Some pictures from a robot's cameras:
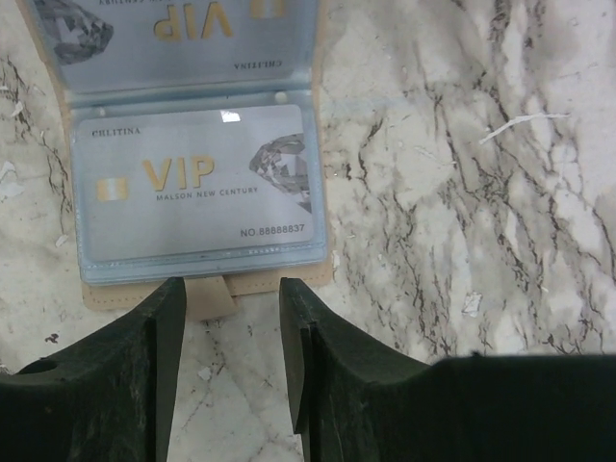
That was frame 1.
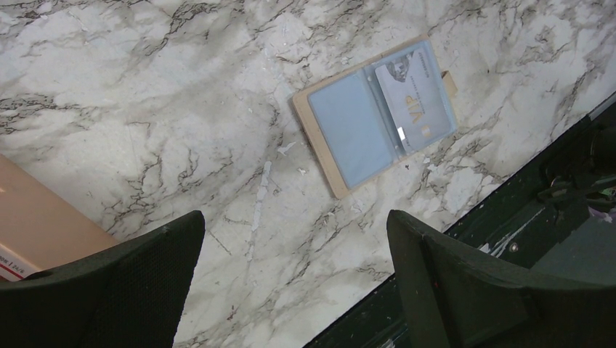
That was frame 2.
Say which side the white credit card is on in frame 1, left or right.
left
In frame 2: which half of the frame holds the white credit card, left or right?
right
